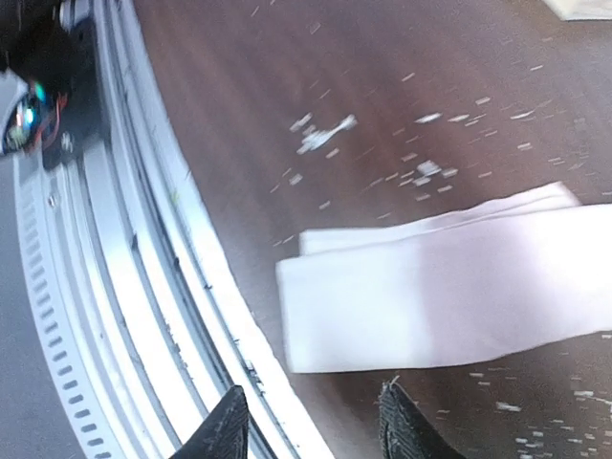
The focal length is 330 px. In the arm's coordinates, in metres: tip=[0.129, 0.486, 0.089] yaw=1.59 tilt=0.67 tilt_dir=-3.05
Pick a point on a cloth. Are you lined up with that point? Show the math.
Cloth: pixel (490, 281)
Going straight down, the gripper lands at: (323, 363)
Offset right in the image ≈ 0.101 m
Offset up in the image ≈ 0.040 m
Image right, in the arm's axes = (cos(yaw), sin(yaw)) = (cos(1.59), sin(1.59)) = (-0.019, 1.000)
Image up, in the arm's axes = (-sin(yaw), cos(yaw)) = (-1.000, -0.019)
Move = offset right × image right + offset up × image up = 0.101 × (-0.019, 1.000) + 0.040 × (-1.000, -0.019) = (-0.042, 0.100) m
Goal = tip + move = (0.129, 0.486) + (-0.042, 0.100) = (0.087, 0.586) m
Distance to move = √((-0.042)² + 0.100²) = 0.108 m
Lined up (within 0.02 m)? 0.108 ≥ 0.02, so no
